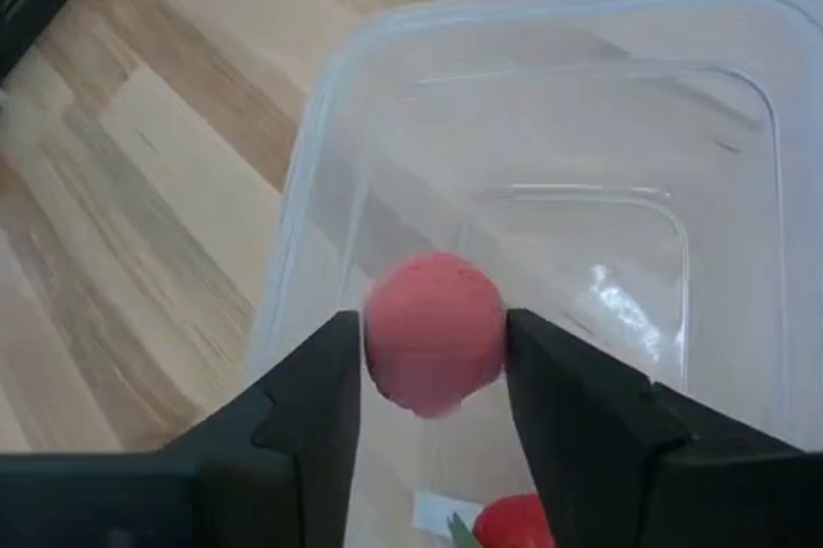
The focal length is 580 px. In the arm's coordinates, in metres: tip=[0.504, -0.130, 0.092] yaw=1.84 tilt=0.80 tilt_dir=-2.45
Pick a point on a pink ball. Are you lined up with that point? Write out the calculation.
Pink ball: at (433, 305)
Going straight down, the gripper lands at: (434, 330)
Gap right in the image: about 0.003 m
Gap up in the image: about 0.002 m
Image right, in the arm's axes = (cos(yaw), sin(yaw)) = (cos(1.84), sin(1.84)) = (-0.266, 0.964)
Image up, in the arm's axes = (-sin(yaw), cos(yaw)) = (-0.964, -0.266)
Move = gap right * image right + gap up * image up = 0.003 * (-0.266, 0.964) + 0.002 * (-0.964, -0.266) = (-0.003, 0.002) m
Goal = tip + move = (0.504, -0.130) + (-0.003, 0.002) = (0.501, -0.128) m
Length of the move = sqrt((-0.003)^2 + 0.002^2) = 0.004 m
Lined up (within 0.02 m)? 0.004 < 0.02, so yes
